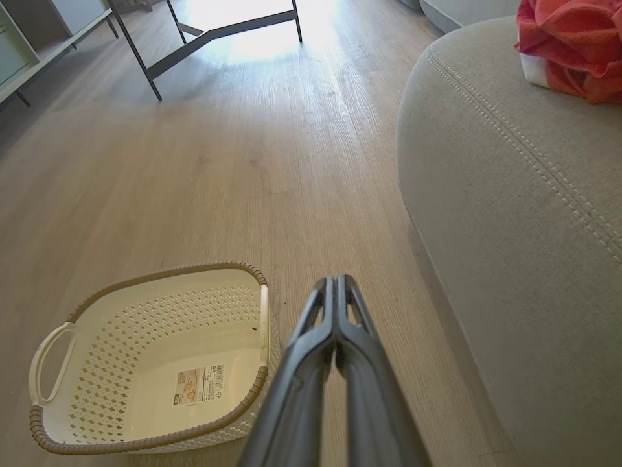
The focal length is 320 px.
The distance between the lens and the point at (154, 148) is 107.9 centimetres.
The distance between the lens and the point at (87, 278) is 74.2 centimetres.
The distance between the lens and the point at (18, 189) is 108.6 centimetres.
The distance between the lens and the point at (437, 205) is 38.5 centimetres.
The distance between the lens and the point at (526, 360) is 24.6 centimetres.
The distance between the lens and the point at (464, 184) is 30.9 centimetres.
